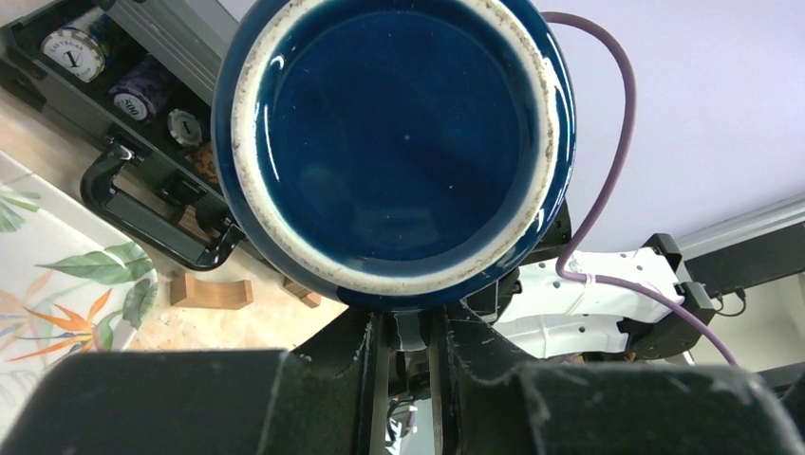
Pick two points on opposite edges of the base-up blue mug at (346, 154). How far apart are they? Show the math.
True size ≈ 8.0 cm
Endpoints: (215, 154), (572, 154)
Size in the image = 572 - 215 = 357 px
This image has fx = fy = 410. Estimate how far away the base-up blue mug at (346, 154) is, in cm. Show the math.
Distance from the camera = focal length · true size / size in the image = 410 · 8.0 / 357 = 9.2 cm
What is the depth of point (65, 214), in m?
0.33
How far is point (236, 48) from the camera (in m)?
0.09
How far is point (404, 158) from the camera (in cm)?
9.6
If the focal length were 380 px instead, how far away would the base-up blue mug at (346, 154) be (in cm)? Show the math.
Distance from the camera = focal length · true size / size in the image = 380 · 8.0 / 357 = 8.5 cm
